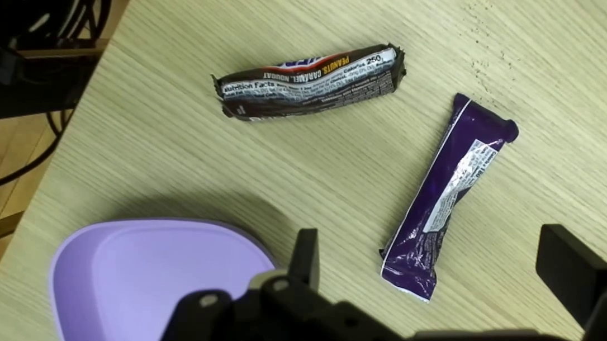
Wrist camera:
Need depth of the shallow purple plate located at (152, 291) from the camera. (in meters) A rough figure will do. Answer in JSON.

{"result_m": 0.34}

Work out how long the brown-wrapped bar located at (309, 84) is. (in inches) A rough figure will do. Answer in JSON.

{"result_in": 5}

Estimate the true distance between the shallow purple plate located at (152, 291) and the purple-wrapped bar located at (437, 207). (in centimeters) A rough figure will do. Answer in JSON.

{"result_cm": 24}

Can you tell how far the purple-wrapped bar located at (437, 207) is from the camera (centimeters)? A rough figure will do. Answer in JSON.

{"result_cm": 28}

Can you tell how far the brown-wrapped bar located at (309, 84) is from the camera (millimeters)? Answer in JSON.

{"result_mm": 266}

